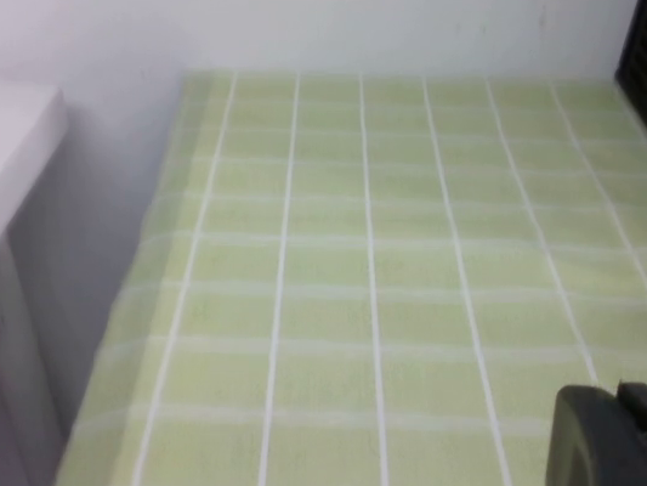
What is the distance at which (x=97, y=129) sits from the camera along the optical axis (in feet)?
1.928

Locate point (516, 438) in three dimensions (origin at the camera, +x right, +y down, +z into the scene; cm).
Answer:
(7.9, 8.0, 30.4)

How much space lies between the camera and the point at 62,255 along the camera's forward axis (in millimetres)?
660

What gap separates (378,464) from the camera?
0.951ft

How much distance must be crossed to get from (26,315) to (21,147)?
20.7cm

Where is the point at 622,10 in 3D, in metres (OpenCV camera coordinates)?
(0.218, -0.170, 0.543)

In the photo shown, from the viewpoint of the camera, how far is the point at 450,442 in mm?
300

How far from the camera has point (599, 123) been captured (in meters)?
0.524

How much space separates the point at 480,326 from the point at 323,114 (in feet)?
0.721

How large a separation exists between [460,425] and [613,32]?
0.374 m

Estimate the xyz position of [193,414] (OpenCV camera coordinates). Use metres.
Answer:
(-0.054, 0.071, 0.305)

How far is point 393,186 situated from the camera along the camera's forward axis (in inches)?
17.66

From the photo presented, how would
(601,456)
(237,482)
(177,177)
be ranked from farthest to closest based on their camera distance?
1. (177,177)
2. (237,482)
3. (601,456)

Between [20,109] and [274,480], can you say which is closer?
[274,480]

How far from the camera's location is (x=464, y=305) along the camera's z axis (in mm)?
366

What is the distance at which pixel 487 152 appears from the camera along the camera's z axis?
1.598 ft

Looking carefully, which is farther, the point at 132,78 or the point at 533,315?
the point at 132,78

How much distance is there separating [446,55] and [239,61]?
0.155m

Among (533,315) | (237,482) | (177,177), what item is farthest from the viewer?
(177,177)

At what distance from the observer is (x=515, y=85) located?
56.5cm

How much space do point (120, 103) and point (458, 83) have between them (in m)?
0.260

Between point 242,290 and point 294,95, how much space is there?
21.5cm

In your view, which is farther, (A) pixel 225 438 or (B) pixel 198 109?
(B) pixel 198 109
